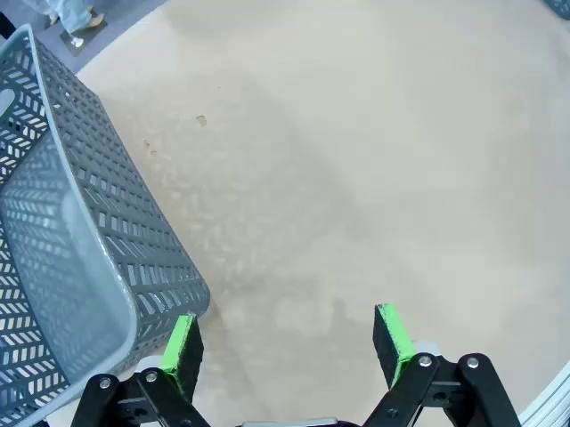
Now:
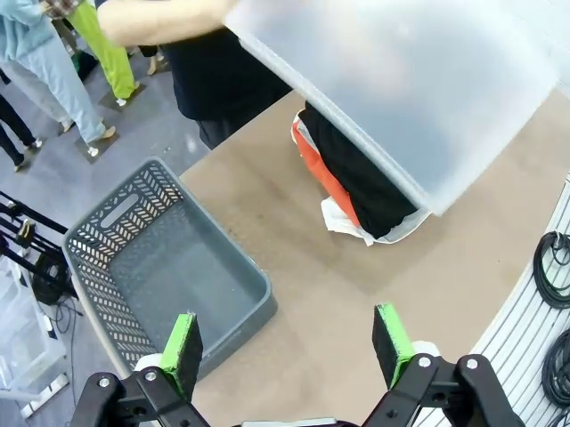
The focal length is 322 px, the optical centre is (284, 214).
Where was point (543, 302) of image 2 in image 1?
out of view
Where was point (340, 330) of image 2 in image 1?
[319, 363]
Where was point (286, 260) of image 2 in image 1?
[234, 210]
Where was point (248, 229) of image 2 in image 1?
[177, 143]
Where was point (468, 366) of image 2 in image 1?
on the gripper
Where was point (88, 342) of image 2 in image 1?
hidden
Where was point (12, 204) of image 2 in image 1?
out of view
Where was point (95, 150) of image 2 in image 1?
[79, 41]
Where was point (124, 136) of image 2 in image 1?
[111, 23]
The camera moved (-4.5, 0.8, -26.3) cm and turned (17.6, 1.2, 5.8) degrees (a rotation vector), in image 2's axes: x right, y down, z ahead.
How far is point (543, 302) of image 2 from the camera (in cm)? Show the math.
Same point in image 1: out of view, so can't triangulate
Estimated depth: about 52.9 cm
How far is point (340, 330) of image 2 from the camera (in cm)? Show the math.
Same point in image 1: (319, 363)
Lens distortion: too large to triangulate
Estimated depth: about 45.2 cm
